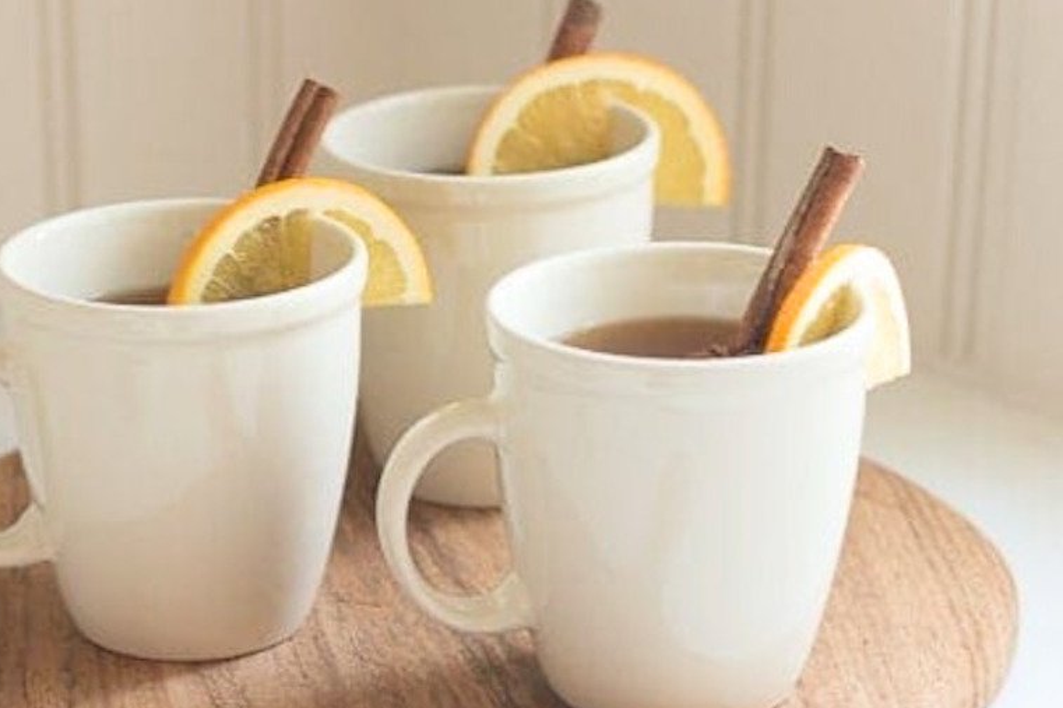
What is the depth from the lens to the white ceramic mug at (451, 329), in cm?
144.7
